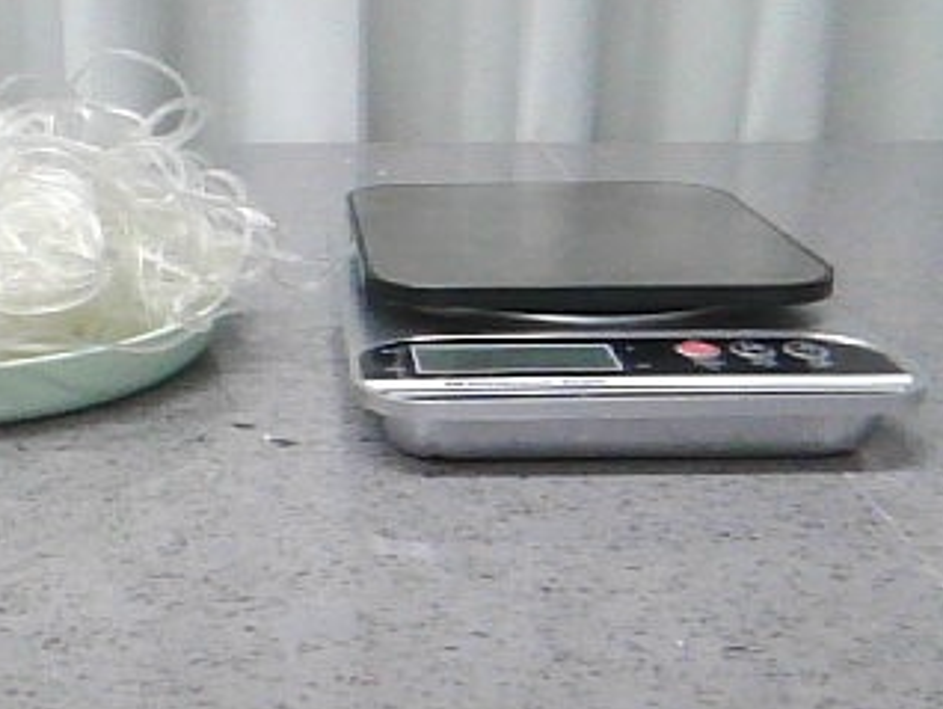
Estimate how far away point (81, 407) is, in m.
0.408
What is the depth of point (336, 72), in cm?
82.9
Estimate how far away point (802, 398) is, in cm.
36.8
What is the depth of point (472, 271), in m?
0.892
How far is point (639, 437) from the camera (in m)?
0.367
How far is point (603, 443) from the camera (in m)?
0.370
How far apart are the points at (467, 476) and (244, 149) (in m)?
0.549
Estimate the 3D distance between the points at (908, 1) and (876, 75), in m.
0.045
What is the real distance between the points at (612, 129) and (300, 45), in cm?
20.3
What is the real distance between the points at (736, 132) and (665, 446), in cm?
55.7
